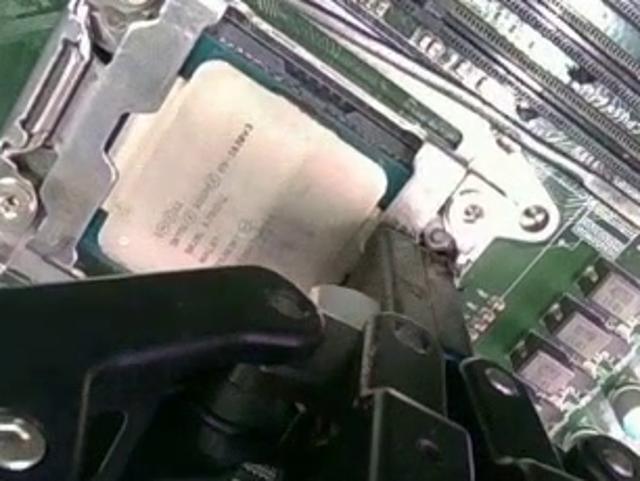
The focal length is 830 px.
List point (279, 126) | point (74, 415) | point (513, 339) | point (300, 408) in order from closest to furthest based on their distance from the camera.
1. point (74, 415)
2. point (300, 408)
3. point (279, 126)
4. point (513, 339)

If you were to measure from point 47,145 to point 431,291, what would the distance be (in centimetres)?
7.3

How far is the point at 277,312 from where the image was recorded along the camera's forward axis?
0.113m

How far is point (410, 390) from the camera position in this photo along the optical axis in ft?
0.367

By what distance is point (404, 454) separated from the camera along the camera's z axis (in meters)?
0.088

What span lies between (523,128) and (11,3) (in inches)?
3.60

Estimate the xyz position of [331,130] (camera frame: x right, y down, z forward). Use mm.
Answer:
(2, -19, 146)

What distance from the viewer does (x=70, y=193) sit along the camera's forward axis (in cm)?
15.2

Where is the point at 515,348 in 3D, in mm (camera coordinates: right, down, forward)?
(41, 22, 169)

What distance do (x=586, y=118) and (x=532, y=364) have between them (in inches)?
1.93

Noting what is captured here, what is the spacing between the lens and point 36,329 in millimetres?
84

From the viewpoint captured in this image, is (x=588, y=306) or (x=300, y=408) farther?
(x=588, y=306)

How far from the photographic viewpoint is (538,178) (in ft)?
0.508

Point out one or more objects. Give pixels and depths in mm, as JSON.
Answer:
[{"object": "cpu", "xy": [237, 166], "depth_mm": 148}]

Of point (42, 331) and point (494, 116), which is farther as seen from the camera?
point (494, 116)

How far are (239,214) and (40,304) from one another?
66mm

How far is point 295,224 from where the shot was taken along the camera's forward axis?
0.499ft

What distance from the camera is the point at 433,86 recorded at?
0.487ft
